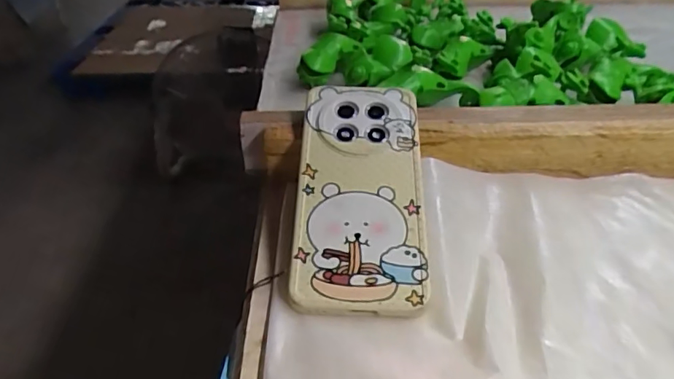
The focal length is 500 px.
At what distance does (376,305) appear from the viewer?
263mm

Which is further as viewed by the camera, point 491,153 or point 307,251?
point 491,153

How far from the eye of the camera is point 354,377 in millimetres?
225

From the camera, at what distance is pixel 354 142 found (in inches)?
12.79

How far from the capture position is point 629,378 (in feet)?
0.781

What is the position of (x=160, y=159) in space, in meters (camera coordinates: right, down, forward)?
(-0.573, -0.098, 1.628)

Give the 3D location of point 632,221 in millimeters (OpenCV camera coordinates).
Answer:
(192, 21, 325)

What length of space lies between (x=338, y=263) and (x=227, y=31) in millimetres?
1305

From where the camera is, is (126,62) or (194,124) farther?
(126,62)

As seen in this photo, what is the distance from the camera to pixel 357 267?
27.4 centimetres

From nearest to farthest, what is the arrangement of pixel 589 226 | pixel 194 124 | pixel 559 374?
pixel 559 374, pixel 589 226, pixel 194 124

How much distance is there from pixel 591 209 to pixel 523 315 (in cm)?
11.4

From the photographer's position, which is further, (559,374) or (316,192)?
(316,192)

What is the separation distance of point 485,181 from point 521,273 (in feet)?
0.270

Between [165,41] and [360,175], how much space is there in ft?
6.836

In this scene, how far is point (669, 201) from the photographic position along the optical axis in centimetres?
34.0

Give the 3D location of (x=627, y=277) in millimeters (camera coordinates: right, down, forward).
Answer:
(169, 51, 291)

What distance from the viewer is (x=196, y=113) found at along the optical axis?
4.861 ft

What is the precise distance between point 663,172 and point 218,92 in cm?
131.2

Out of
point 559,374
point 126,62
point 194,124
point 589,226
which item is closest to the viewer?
point 559,374

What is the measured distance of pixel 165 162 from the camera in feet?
5.347

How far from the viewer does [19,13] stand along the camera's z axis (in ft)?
7.439

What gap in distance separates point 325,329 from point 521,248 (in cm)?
12.9
